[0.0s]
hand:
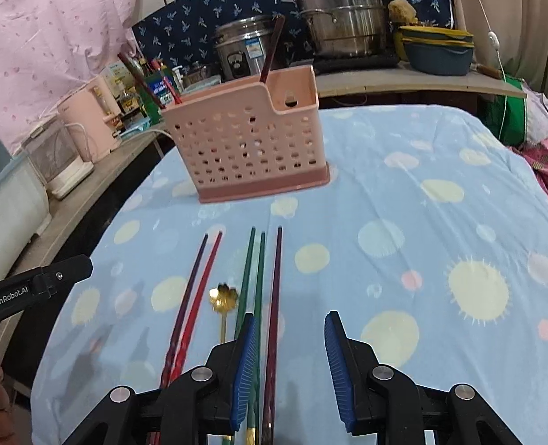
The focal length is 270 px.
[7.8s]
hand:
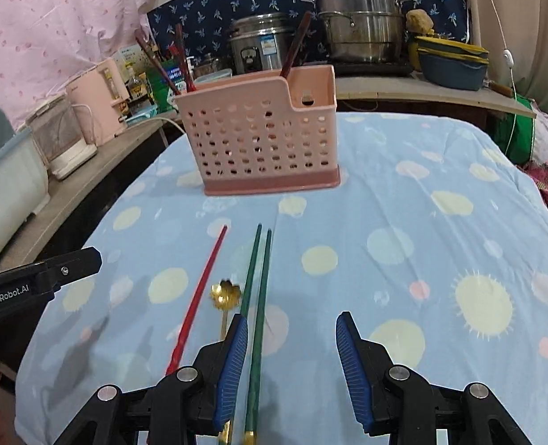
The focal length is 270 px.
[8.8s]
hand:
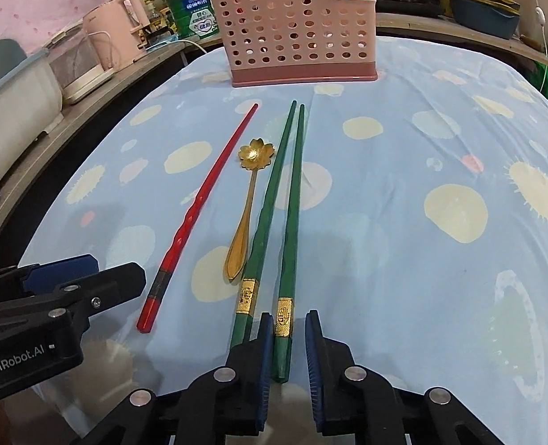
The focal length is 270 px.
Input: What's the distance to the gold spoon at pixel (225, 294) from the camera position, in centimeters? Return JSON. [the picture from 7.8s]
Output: {"value_cm": 23.3}
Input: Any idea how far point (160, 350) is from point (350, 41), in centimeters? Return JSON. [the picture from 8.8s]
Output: {"value_cm": 33.5}
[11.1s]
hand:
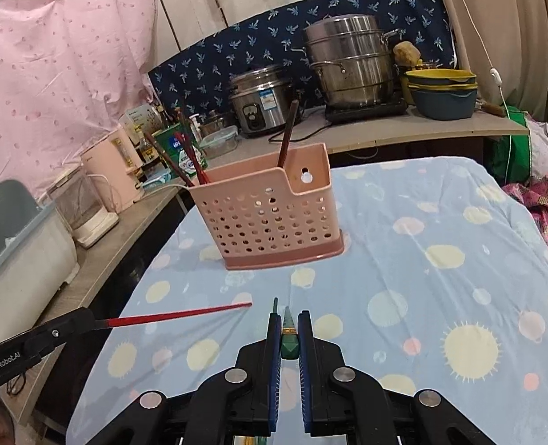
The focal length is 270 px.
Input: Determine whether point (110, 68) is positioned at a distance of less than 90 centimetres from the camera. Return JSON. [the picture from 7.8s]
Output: {"value": true}
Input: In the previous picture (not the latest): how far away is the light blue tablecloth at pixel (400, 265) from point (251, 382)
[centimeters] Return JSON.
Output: {"value_cm": 9.8}
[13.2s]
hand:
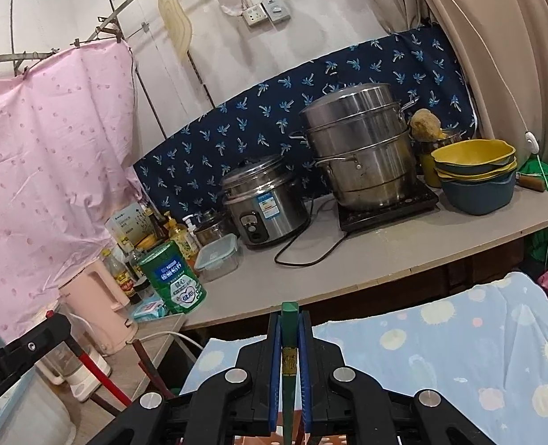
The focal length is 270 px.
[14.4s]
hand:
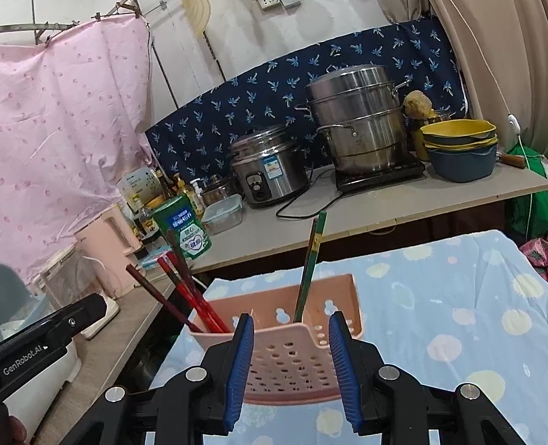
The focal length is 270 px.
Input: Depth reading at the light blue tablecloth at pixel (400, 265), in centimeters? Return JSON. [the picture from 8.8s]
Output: {"value_cm": 13.1}
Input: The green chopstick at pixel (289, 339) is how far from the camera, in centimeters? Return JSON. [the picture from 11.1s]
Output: {"value_cm": 10.6}
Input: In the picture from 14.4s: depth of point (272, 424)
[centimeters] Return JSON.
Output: {"value_cm": 27.7}
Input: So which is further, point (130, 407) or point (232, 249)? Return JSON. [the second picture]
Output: {"value": "point (232, 249)"}
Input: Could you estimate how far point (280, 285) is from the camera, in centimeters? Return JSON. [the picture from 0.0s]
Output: {"value_cm": 24.4}
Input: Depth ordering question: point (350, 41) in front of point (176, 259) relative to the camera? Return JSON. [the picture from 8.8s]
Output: {"value": false}
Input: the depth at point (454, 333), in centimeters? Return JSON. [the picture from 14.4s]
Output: {"value_cm": 29.2}
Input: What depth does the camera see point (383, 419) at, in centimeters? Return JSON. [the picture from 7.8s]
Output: {"value_cm": 5.5}
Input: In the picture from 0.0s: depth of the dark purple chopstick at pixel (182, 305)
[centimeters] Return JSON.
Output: {"value_cm": 25.3}
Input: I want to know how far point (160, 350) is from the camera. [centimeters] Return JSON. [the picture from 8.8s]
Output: {"value_cm": 12.8}
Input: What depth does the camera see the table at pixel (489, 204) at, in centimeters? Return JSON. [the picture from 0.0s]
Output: {"value_cm": 24.4}
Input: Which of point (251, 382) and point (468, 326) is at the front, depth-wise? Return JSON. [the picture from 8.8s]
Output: {"value": "point (251, 382)"}
